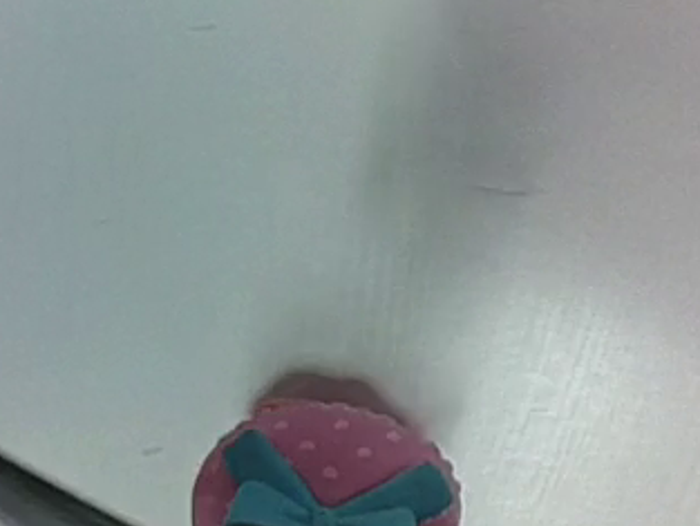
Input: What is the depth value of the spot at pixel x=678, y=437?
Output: From where the picture was taken, the spot at pixel x=678, y=437 is about 18.8 centimeters away.
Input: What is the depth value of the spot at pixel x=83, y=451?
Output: From where the picture was taken, the spot at pixel x=83, y=451 is about 27.3 centimeters away.
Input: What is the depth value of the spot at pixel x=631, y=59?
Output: From where the picture was taken, the spot at pixel x=631, y=59 is about 17.2 centimeters away.
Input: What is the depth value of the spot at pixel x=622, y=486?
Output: From where the picture was taken, the spot at pixel x=622, y=486 is about 19.6 centimeters away.
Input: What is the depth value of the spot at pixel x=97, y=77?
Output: From where the picture was taken, the spot at pixel x=97, y=77 is about 23.3 centimeters away.
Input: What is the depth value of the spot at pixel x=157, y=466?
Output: From where the picture was taken, the spot at pixel x=157, y=466 is about 25.9 centimeters away.
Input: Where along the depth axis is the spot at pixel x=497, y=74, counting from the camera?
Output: The distance between the lens and the spot at pixel x=497, y=74 is 18.5 centimeters.
